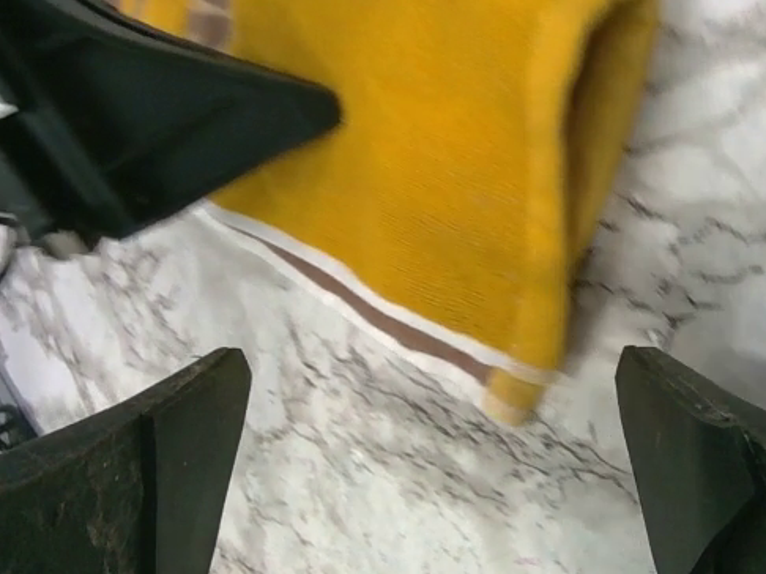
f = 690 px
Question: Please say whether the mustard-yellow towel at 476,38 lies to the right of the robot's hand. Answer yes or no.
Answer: Yes.

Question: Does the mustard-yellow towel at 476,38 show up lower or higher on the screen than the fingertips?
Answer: Higher.

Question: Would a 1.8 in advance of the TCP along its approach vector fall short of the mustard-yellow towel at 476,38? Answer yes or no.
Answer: Yes.

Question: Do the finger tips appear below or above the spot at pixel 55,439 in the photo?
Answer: Above.

